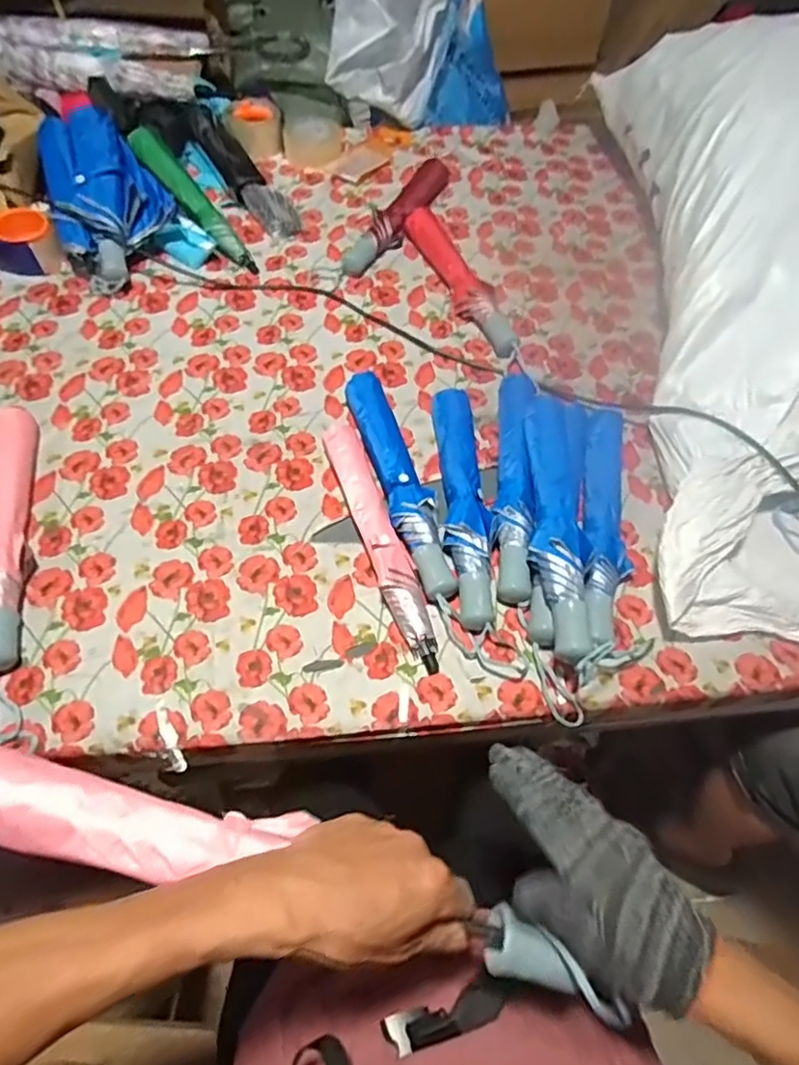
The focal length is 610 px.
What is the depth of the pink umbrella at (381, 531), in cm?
70.7
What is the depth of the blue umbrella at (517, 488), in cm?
76.4
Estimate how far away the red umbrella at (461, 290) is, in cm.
98.0
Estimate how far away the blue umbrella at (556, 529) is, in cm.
69.3
